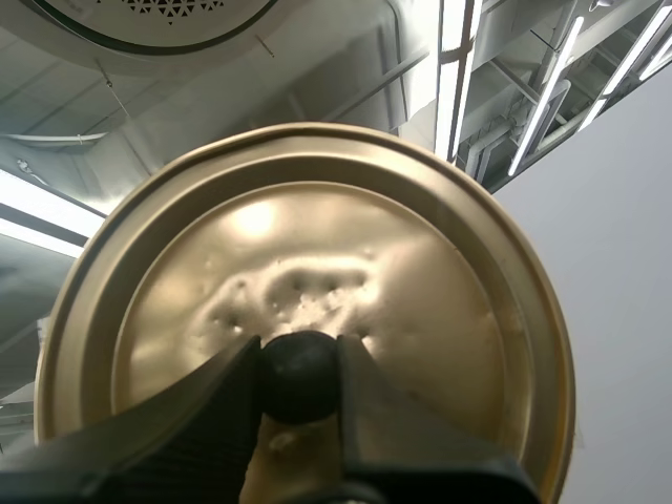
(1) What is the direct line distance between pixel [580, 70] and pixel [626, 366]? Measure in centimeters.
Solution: 312.7 centimeters
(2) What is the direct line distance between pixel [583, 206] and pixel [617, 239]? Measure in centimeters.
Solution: 8.6 centimeters
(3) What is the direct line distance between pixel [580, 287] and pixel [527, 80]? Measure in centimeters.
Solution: 253.3 centimeters
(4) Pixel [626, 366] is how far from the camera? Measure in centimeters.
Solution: 56.9 centimeters
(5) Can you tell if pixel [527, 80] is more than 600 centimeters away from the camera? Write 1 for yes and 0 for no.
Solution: 0
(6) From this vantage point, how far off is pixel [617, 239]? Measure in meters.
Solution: 0.644 meters
